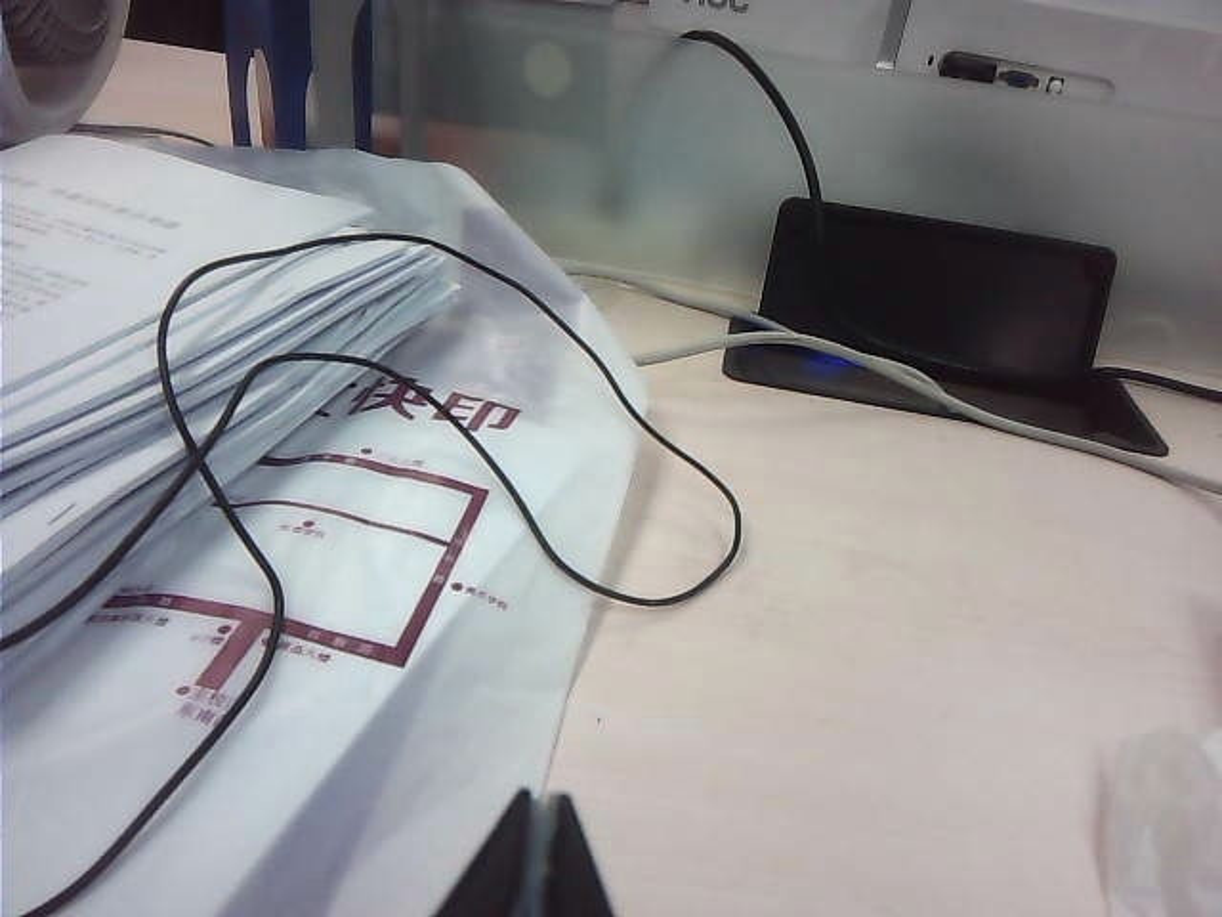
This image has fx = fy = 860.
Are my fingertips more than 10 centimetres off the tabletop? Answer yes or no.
yes
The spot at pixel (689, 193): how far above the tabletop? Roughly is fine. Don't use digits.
six centimetres
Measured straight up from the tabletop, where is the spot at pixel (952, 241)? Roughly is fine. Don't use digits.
seven centimetres
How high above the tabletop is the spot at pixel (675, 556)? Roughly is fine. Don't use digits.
zero centimetres
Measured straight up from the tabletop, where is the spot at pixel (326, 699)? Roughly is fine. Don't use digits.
two centimetres
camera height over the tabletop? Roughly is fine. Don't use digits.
twenty-three centimetres
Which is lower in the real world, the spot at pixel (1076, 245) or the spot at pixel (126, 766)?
the spot at pixel (126, 766)
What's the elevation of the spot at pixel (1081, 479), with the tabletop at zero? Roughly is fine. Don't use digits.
zero centimetres
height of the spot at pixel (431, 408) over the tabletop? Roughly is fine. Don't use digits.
three centimetres
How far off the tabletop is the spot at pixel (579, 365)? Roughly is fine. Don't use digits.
three centimetres
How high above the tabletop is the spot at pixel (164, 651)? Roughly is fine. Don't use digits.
three centimetres
